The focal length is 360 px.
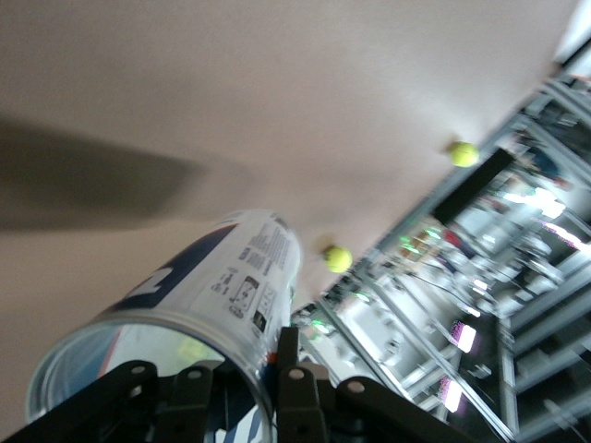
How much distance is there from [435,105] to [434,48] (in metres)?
0.193

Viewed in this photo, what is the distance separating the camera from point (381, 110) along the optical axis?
1.515 ft

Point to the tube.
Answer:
(217, 286)

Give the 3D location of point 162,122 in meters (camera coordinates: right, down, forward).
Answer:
(-0.088, -0.067, 0.232)

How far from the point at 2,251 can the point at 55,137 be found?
0.091 metres

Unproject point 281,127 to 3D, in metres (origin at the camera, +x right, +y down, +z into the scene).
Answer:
(-0.016, -0.090, 0.331)

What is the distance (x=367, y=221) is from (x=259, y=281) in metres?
0.868

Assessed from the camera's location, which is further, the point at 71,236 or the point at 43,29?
the point at 71,236

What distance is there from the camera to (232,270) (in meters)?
0.143

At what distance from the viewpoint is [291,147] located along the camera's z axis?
375mm

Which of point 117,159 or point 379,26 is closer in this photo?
point 117,159

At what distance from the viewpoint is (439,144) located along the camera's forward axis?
863mm

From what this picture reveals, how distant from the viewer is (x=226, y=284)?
134 mm

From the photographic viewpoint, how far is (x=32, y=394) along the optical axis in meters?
0.126

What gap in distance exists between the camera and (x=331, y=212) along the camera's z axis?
68.4cm

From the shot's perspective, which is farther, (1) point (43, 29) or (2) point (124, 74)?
(2) point (124, 74)

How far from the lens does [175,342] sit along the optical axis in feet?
0.582

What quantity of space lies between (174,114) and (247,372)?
18.1 centimetres
